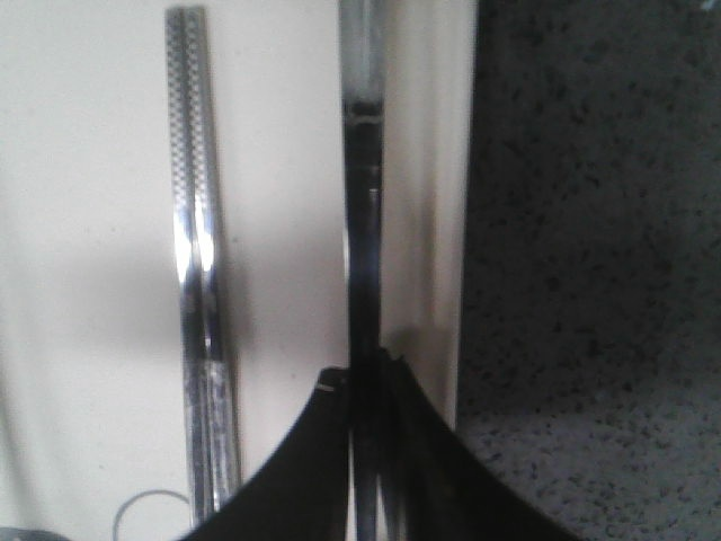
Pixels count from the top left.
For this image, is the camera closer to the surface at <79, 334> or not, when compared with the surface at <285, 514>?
no
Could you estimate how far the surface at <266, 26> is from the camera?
I'd estimate 4.4 inches.
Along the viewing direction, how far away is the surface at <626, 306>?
Maybe 5.1 inches.
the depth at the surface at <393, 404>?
3.8 inches from the camera.
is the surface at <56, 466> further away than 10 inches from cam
no
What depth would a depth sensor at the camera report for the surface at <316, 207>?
About 4.8 inches from the camera.
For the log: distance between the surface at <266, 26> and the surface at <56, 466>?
Looks like 4.7 inches.
